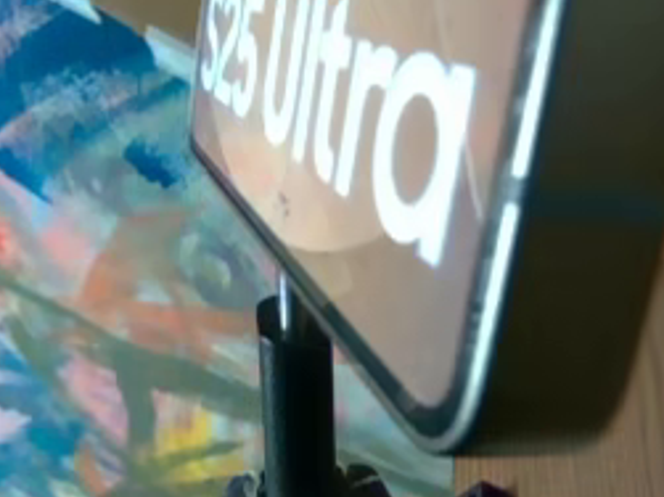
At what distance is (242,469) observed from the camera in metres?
1.295

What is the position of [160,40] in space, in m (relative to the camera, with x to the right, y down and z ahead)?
(-0.162, -0.195, 0.791)

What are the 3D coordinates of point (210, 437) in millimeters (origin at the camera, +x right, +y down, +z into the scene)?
(-179, 274, 1249)

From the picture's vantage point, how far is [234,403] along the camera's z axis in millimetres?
1186

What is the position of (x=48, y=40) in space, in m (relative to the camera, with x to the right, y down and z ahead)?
(-0.277, -0.203, 0.817)

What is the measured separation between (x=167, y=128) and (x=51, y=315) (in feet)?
1.234

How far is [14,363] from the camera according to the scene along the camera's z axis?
119.7 centimetres

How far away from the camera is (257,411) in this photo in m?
1.192

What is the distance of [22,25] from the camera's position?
808mm

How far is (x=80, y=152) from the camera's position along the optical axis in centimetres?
90.8

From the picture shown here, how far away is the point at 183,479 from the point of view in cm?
134.1

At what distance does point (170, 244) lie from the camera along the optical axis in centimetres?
99.1

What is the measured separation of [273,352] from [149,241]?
0.929 metres

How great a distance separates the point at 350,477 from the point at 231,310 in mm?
977

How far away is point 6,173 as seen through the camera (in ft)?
3.094
